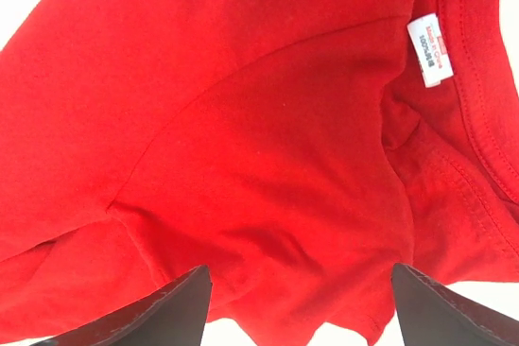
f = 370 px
Could you tell me the width of the tag at (430, 49)? Report lengths in millimetres. Leave out the unit.
Answer: 11
Next: overall length of the tag at (430, 49). Report lengths in millimetres. Leave out the unit.
Answer: 27
What's the camera depth reading for the tag at (430, 49)? Report lengths in millimetres. Leave out the unit.
Answer: 147
